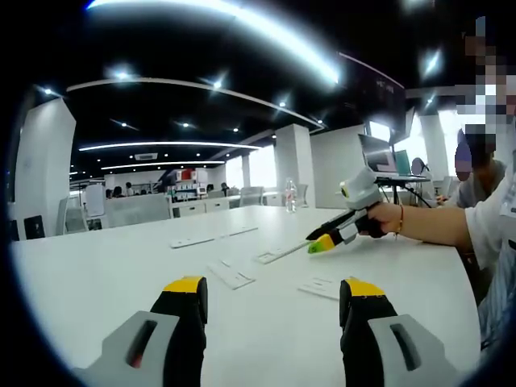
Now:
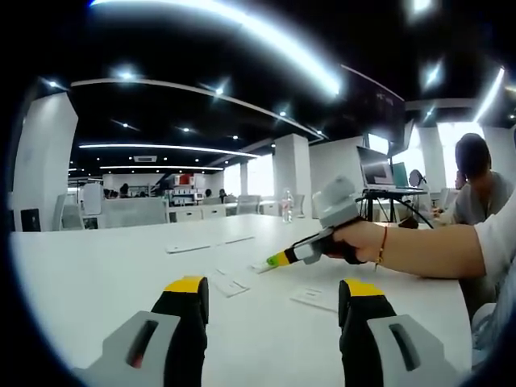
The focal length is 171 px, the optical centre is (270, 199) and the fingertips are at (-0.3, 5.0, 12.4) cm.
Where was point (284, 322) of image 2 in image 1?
[291, 313]
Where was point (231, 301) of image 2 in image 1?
[236, 293]
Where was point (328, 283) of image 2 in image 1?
[336, 271]
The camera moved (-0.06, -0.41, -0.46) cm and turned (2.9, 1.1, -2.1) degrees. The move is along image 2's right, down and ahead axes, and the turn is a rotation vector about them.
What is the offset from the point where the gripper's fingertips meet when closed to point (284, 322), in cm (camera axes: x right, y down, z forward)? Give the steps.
Same point in image 1: (291, 313)
Lens distortion: too large to triangulate
Estimated depth ≈ 15.1 cm
Right of the camera ≈ 1.6 cm
Down from the camera ≈ 13.5 cm
From the fingertips = (right, down, depth) − fingertips = (1.6, 13.5, 15.1) − (-0.3, 5.0, 12.4) = (1.9, 8.5, 2.7) cm
Would the fingertips close on that exact spot? no
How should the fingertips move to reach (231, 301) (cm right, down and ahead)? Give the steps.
Same point in image 1: (236, 293)
Lens distortion: too large to triangulate
Estimated depth ≈ 19.8 cm
Right of the camera ≈ -5.2 cm
Down from the camera ≈ 13.8 cm
From the fingertips = (right, down, depth) − fingertips = (-5.2, 13.8, 19.8) − (-0.3, 5.0, 12.4) = (-4.9, 8.8, 7.4) cm
Would the fingertips close on that exact spot? no
